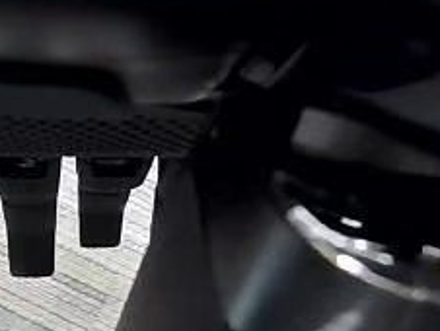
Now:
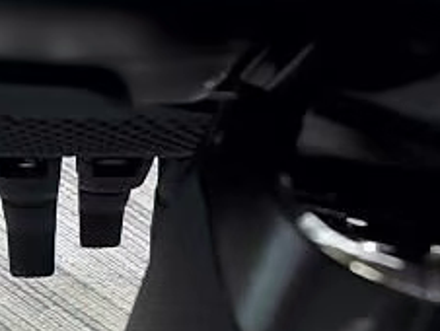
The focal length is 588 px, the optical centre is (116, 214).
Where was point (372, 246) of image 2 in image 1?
on the gripper
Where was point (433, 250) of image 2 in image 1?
on the gripper
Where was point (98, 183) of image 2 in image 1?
on the gripper
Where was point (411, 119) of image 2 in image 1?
on the gripper
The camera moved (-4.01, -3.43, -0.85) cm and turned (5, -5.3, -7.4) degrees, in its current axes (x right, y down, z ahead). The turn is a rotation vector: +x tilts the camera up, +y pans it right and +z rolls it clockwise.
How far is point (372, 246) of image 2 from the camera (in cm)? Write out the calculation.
Same point in image 1: it moves with the camera, so can't triangulate
Depth ≈ 5.0 cm
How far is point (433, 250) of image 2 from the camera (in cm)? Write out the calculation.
Same point in image 1: it moves with the camera, so can't triangulate
Depth ≈ 4.9 cm
